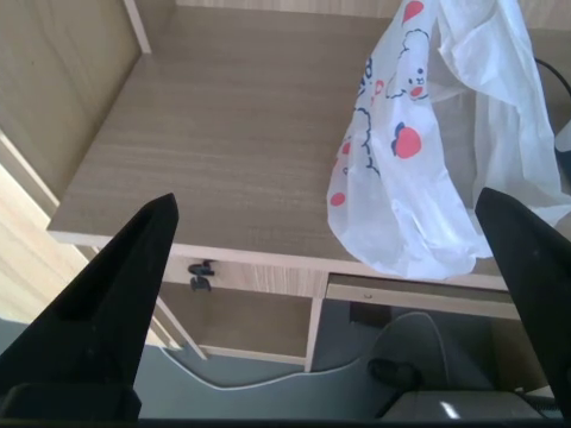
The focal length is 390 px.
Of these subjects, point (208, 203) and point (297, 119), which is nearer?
point (208, 203)

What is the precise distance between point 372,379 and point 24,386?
1059mm

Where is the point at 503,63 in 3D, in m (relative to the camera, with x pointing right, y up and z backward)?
(0.250, 0.173, -0.454)

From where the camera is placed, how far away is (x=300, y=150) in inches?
19.96

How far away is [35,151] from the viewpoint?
44.7 cm

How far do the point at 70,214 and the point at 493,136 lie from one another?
49.9 centimetres

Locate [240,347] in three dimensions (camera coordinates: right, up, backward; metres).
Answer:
(-0.110, -0.326, -0.958)

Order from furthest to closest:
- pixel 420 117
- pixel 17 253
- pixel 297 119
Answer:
pixel 17 253
pixel 297 119
pixel 420 117

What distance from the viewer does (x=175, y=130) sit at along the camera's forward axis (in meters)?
0.527

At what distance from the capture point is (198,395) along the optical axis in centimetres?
100.4

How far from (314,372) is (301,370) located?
0.035 m

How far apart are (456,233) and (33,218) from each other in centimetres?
49.8

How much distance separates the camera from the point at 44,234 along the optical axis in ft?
1.787

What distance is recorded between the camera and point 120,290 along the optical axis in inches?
3.51

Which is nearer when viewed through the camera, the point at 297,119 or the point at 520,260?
the point at 520,260

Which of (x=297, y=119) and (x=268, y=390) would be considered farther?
(x=268, y=390)

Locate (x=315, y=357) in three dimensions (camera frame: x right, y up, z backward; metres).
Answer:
(0.079, -0.382, -1.047)

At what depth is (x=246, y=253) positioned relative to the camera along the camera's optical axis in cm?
42.4

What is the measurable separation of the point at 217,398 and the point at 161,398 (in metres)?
0.143

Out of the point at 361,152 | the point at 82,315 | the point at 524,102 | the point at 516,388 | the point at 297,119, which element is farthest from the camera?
the point at 516,388

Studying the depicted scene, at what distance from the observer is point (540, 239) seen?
0.096 metres

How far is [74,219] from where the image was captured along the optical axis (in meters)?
0.444

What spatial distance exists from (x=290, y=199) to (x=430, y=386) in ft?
2.603
